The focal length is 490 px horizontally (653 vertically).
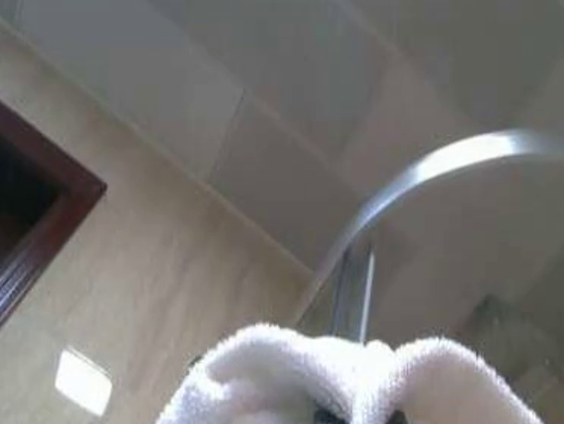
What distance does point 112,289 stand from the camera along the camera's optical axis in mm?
1172

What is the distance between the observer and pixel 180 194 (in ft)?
4.74

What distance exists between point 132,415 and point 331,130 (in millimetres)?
702

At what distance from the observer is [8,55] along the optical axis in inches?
56.68

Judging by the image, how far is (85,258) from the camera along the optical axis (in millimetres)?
1186

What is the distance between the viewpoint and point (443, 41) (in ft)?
3.75

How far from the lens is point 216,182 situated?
1.47m

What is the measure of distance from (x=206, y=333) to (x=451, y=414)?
3.536 ft

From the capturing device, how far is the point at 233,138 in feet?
4.60

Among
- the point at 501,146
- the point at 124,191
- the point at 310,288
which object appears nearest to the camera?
the point at 501,146

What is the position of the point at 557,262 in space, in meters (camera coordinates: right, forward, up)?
(0.734, 1.246, -0.099)

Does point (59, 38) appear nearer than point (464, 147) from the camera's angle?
No

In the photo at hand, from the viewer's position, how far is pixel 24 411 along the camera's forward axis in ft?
3.11

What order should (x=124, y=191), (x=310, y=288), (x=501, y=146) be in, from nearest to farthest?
(x=501, y=146)
(x=310, y=288)
(x=124, y=191)

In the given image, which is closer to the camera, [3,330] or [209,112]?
[3,330]

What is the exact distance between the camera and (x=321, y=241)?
1.44 meters

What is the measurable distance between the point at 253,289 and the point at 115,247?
0.36m

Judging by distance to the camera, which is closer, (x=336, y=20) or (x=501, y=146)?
(x=501, y=146)

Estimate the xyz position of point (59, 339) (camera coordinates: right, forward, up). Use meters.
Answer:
(-0.453, 1.052, -0.199)

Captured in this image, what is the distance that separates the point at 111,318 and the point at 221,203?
0.46m

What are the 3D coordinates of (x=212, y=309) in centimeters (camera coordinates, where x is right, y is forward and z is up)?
(-17.5, 127.6, -18.7)

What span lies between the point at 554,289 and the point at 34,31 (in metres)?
1.53

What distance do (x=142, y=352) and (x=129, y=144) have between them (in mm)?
516
